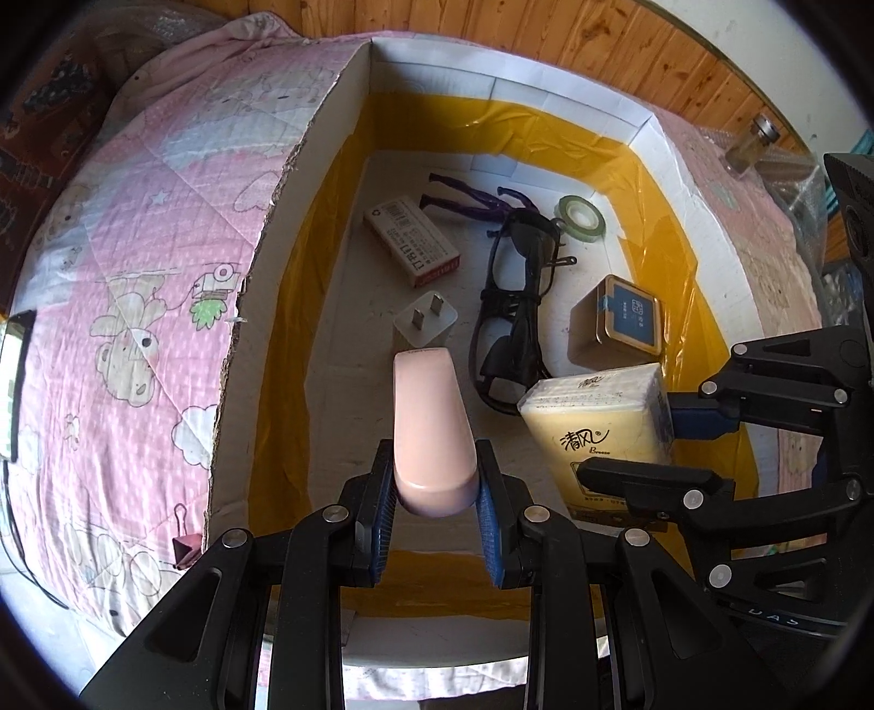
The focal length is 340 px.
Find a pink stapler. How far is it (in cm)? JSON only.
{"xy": [432, 426], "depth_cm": 9.6}
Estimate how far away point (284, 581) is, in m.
0.05
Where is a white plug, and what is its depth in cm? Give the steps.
Location: (426, 323)
Edge pixels: (393, 323), (458, 315)
Span in pixels = √((458 - 393)² + (323 - 315)²) = 65 px
Real span ≈ 3.4 cm
Distance from the camera = focal length × real span / span in pixels = 340 × 3.4 / 65 = 17.8 cm
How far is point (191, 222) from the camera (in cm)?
21.7
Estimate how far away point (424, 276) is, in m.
0.21
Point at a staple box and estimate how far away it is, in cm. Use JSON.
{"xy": [413, 241], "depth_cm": 21.6}
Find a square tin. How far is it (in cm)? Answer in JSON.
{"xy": [618, 328], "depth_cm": 17.9}
